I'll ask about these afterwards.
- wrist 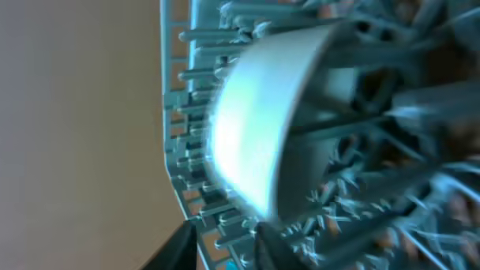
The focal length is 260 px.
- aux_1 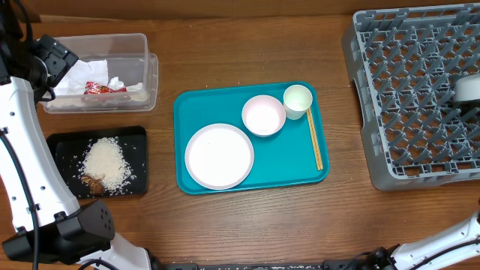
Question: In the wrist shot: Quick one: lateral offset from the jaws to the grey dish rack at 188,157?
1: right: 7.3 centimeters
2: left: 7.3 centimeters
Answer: 2

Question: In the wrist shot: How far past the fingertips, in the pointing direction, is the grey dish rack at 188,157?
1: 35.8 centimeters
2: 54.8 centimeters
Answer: 1

